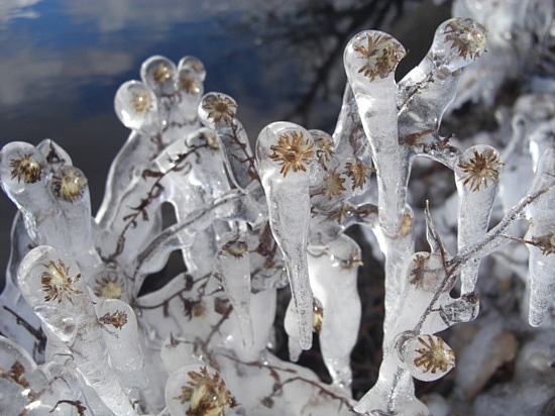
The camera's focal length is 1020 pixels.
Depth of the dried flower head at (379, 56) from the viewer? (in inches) 13.8 inches
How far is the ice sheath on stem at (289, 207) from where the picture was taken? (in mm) 344 millimetres
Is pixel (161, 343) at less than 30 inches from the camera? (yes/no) yes
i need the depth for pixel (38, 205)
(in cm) 41.1 centimetres
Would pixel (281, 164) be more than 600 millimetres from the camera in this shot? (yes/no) no
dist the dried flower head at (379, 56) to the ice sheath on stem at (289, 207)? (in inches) 2.4 inches
